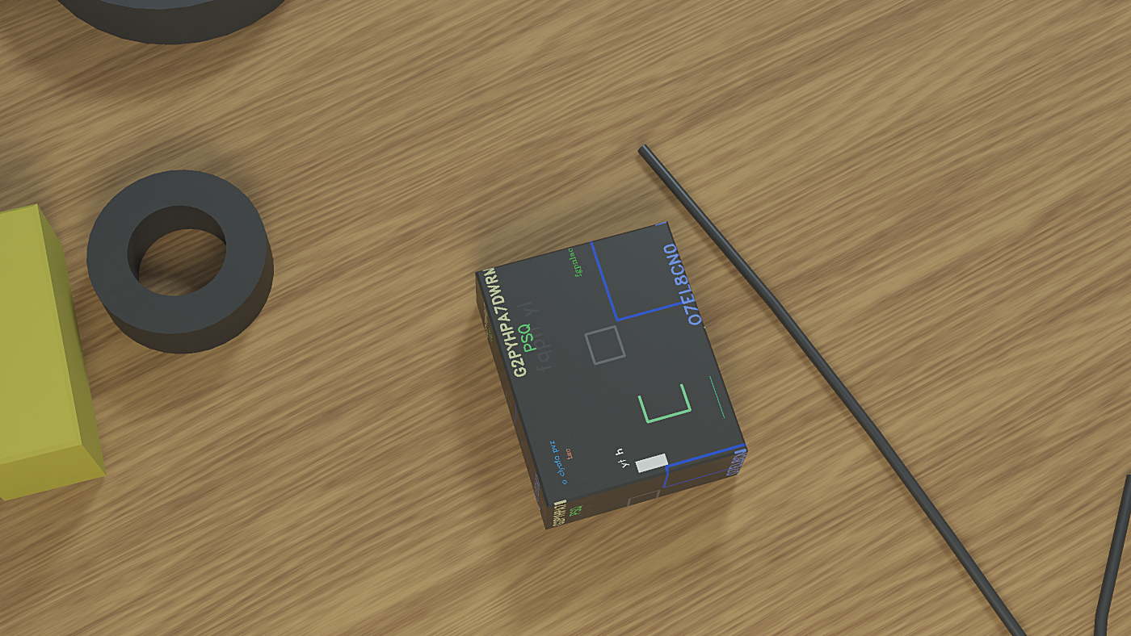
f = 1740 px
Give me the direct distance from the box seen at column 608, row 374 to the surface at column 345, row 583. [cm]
10.6 centimeters
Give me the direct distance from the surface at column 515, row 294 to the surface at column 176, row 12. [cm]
15.8 centimeters
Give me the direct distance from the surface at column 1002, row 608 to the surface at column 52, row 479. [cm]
30.1 centimeters
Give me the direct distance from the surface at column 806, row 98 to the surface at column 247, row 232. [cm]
20.0 centimeters
